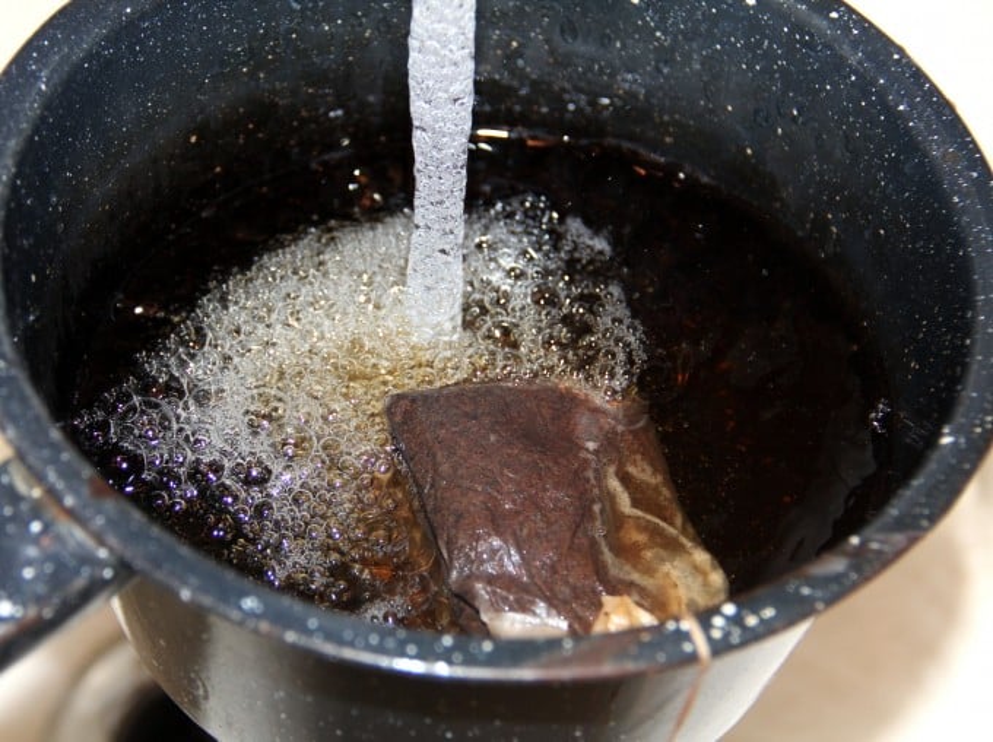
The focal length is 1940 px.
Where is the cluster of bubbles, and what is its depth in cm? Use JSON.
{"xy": [323, 386], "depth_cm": 36.2}
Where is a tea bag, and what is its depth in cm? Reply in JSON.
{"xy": [552, 509], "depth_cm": 32.1}
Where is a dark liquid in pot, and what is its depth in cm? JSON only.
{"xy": [700, 371], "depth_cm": 36.5}
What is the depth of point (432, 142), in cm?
37.2
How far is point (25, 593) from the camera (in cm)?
27.0
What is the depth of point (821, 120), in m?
0.353
